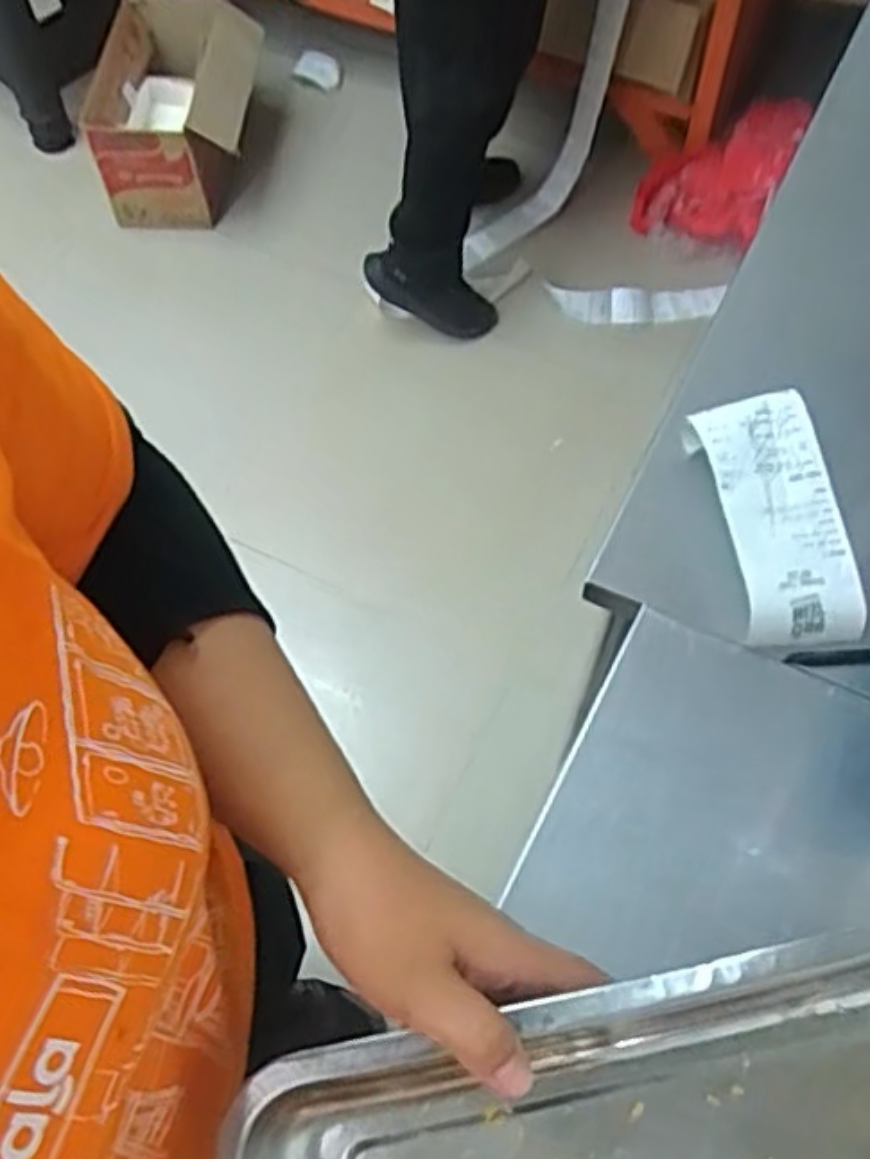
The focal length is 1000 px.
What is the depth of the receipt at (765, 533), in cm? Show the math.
Edges: (737, 401), (816, 646)
True span ≈ 17.5 cm
Apparent span = √((816 - 737)² + (646 - 401)²) = 257 px
Depth = focal length × true span / apparent span = 1000 × 17.5 / 257 = 68.1 cm
